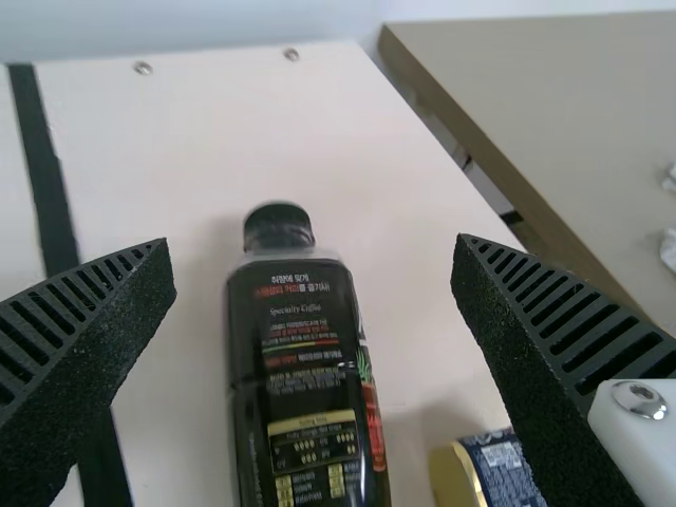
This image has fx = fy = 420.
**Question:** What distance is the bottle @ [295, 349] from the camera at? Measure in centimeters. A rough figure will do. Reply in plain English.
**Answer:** The bottle @ [295, 349] is at a depth of 17 cm.

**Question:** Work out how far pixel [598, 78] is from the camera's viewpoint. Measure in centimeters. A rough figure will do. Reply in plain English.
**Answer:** Seen from the camera, pixel [598, 78] lies at a depth of 50 cm.

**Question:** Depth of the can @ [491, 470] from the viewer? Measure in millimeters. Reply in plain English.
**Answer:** In this image, the depth of the can @ [491, 470] is roughly 184 mm.

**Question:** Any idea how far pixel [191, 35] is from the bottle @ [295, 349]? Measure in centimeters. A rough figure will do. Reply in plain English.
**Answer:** The direct distance between pixel [191, 35] and the bottle @ [295, 349] works out to 38 cm.

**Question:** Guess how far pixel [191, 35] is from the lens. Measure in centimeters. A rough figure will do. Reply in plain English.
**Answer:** The distance between the lens and pixel [191, 35] is 42 cm.

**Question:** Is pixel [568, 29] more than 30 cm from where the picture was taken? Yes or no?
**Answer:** yes

